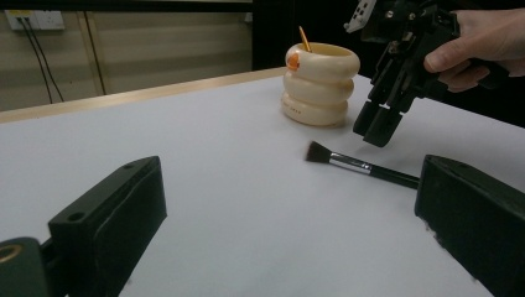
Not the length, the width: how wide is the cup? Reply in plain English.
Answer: The cup: about 9.5 cm.
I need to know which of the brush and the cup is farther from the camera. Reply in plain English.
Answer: The cup is more distant.
